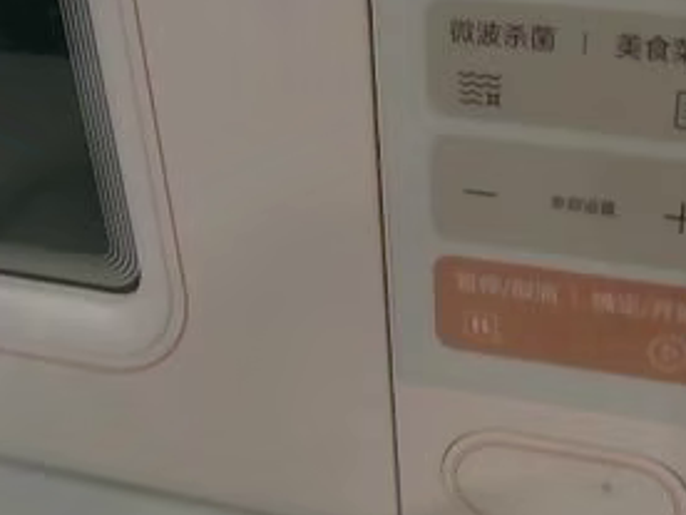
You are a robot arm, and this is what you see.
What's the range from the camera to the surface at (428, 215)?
0.195 m

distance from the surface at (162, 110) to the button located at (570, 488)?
0.120 m

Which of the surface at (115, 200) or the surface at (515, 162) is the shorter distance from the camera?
The surface at (515, 162)

